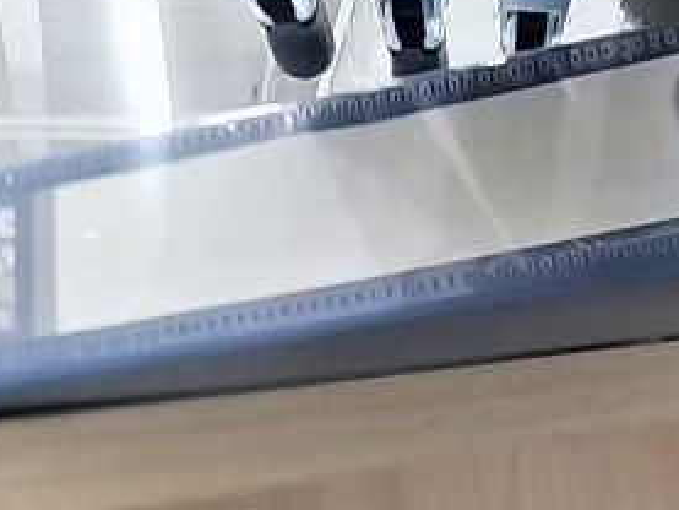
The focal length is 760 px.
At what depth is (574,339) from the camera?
0.130m

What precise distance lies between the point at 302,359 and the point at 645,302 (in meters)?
0.055

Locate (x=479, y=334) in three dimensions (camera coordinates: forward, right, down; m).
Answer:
(0.121, 0.023, 0.013)

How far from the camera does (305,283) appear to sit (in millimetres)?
114

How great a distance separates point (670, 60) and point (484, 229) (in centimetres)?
4.1

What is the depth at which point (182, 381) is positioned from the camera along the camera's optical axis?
0.127 meters

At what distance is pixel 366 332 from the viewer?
11.6 centimetres

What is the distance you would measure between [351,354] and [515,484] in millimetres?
274

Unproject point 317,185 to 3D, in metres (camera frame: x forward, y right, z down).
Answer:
(0.122, -0.003, -0.011)

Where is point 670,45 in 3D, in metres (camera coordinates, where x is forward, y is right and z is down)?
(0.116, 0.052, -0.033)

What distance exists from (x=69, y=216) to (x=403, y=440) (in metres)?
0.066

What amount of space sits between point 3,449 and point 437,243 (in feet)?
0.265

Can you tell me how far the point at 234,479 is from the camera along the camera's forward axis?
0.129 metres

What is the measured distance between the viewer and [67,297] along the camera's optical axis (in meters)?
0.131

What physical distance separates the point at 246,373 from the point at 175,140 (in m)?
0.040

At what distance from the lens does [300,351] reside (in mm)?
119

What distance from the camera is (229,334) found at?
11.7cm

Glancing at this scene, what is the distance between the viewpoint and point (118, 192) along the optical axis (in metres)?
0.135
